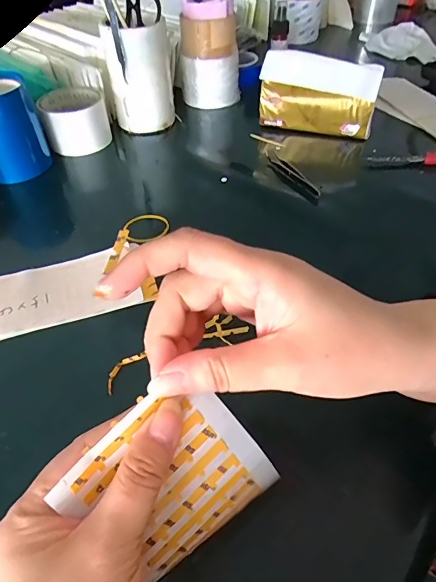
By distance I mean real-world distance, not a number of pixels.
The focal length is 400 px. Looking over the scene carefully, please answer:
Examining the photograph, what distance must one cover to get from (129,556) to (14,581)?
41 mm

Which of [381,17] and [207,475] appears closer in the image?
[207,475]

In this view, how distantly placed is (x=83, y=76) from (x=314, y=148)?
0.343m

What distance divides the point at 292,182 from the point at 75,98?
0.332m

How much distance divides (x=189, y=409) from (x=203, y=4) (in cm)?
56.7

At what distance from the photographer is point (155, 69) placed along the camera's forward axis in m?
0.528

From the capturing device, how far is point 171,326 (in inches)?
7.79

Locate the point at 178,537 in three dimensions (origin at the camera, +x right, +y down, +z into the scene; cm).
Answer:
(-1.9, 11.6, 18.8)

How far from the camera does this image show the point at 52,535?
155 millimetres

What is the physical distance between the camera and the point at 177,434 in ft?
0.592

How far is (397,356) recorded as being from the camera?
0.606ft

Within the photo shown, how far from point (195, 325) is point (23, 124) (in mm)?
415

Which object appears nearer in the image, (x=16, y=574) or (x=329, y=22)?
(x=16, y=574)

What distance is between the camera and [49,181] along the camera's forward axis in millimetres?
551

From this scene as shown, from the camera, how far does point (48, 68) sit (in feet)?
1.874

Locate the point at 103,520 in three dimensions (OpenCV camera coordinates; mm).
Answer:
(-44, 88, 154)

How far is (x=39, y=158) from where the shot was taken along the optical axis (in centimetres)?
52.1

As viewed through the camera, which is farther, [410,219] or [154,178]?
[154,178]

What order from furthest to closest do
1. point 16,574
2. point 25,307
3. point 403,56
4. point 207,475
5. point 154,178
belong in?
1. point 403,56
2. point 154,178
3. point 25,307
4. point 207,475
5. point 16,574

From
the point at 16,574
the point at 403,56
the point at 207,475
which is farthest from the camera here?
the point at 403,56

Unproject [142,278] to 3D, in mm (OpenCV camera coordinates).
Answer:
(-34, -6, 179)

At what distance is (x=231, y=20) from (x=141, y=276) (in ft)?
1.753

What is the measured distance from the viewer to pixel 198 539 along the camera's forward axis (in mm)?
197
